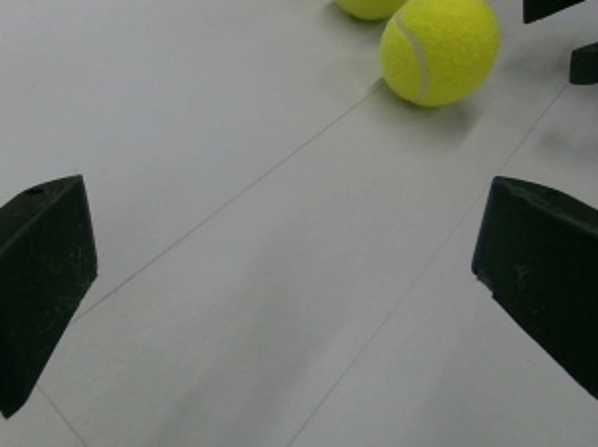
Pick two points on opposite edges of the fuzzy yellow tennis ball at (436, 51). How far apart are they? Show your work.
Physical size ≈ 6.2 cm
Edge pixels: (381, 51), (496, 51)
Size in pixels = 496 - 381 = 115 px
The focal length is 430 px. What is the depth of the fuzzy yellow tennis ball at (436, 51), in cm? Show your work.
Distance = focal length * physical size / size in pixels = 430 * 6.2 / 115 = 23.2 cm
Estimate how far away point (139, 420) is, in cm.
15.1
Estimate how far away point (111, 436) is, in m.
0.147
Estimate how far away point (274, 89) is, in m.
0.271
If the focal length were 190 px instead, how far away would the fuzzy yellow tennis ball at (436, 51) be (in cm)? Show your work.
Distance = focal length * physical size / size in pixels = 190 * 6.2 / 115 = 10.2 cm
